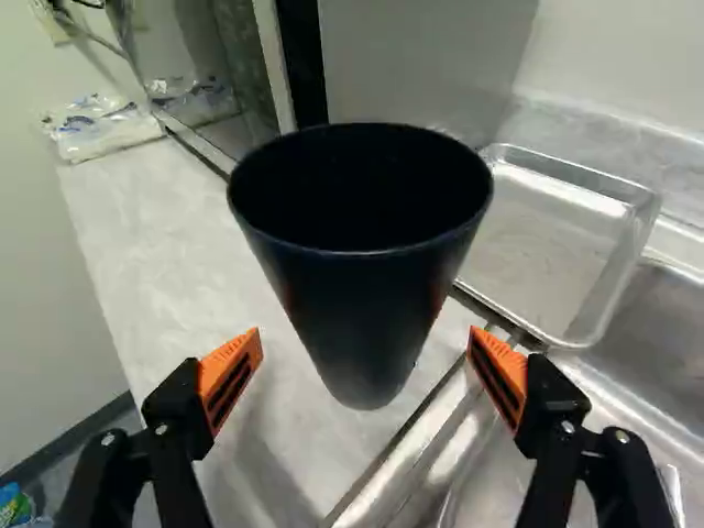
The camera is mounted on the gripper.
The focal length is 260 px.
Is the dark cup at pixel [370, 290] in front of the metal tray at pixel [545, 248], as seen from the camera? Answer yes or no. yes
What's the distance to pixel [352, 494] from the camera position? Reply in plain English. Its depth is about 16.0 centimeters.
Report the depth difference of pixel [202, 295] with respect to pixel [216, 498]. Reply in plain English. Close to 10.1 centimeters.
